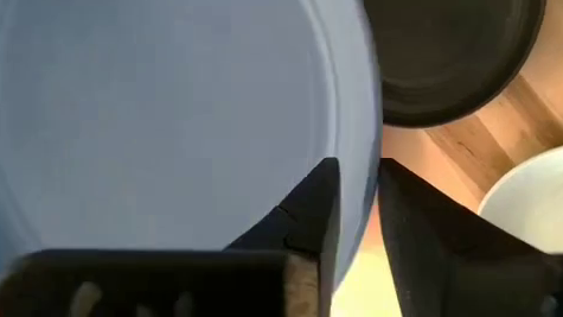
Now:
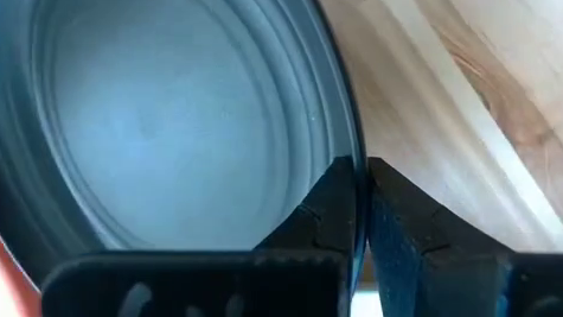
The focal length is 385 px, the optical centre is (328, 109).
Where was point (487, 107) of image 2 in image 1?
out of view
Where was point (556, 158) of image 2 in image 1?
out of view
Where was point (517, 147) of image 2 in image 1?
out of view
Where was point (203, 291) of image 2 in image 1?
on the gripper
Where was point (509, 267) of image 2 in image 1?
on the gripper
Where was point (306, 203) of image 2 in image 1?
on the gripper
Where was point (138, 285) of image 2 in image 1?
on the gripper
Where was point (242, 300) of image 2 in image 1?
on the gripper
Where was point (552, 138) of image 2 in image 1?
out of view
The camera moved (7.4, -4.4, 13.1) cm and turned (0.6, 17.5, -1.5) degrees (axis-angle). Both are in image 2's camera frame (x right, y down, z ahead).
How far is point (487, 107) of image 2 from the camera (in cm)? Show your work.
In image 1: out of view, so can't triangulate
Depth ≈ 15.1 cm
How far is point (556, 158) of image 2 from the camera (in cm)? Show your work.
In image 1: out of view, so can't triangulate
Depth ≈ 14.8 cm
